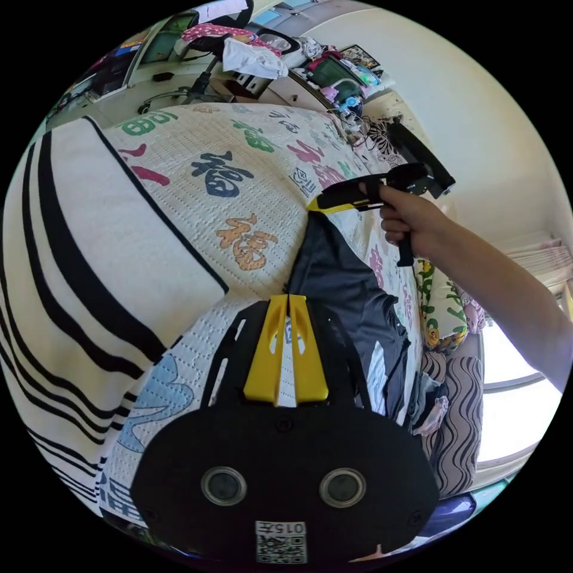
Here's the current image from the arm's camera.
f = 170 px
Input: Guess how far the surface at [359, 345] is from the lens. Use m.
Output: 0.316 m
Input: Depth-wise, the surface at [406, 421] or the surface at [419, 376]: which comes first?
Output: the surface at [406, 421]
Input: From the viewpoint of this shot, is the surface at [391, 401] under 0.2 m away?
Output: no
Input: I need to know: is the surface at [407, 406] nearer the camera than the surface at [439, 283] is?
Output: yes
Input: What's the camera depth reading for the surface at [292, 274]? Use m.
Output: 0.219 m
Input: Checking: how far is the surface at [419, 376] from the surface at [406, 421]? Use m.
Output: 0.290 m
